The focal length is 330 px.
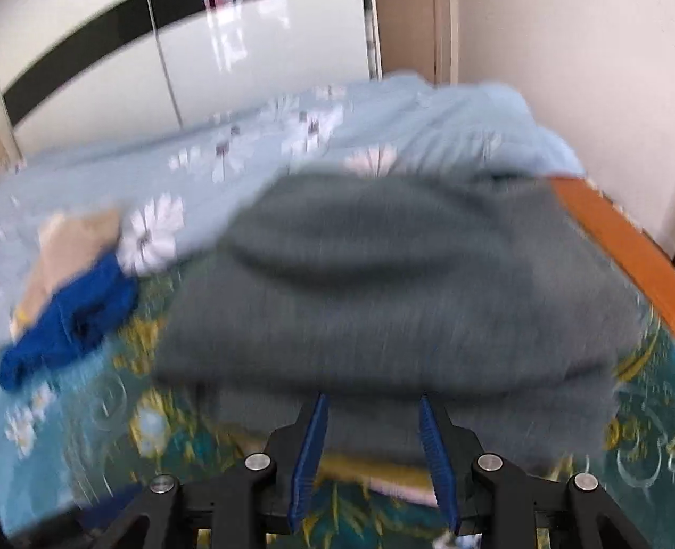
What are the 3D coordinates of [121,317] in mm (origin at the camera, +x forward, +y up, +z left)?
(462, -60, 367)

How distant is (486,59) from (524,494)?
116.57 inches

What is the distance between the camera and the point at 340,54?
4.559ft

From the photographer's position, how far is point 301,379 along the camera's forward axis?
14.6 centimetres

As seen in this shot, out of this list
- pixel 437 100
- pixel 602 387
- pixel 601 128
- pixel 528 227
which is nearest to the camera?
pixel 602 387

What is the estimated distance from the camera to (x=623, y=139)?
1.082 metres

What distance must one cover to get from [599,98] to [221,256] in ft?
6.470

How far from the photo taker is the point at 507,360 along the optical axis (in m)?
0.112

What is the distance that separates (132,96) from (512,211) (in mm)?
1808

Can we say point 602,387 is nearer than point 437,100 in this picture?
Yes

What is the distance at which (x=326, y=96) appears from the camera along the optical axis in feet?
3.699

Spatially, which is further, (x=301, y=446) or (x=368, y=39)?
(x=368, y=39)

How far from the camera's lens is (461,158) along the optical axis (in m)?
0.552

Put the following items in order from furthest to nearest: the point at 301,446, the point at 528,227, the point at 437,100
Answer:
1. the point at 437,100
2. the point at 528,227
3. the point at 301,446

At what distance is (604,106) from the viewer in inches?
44.28

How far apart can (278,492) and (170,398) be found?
0.367 m

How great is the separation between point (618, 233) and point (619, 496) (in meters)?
0.479

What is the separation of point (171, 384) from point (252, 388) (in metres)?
0.059

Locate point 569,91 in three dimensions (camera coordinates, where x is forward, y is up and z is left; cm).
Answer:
(134.9, 114.3, -130.5)

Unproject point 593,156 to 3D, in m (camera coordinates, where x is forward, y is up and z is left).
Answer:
(1.353, 0.731, -1.415)

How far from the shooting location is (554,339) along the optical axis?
0.352 ft

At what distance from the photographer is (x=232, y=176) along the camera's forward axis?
63.3cm

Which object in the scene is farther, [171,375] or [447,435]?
[171,375]
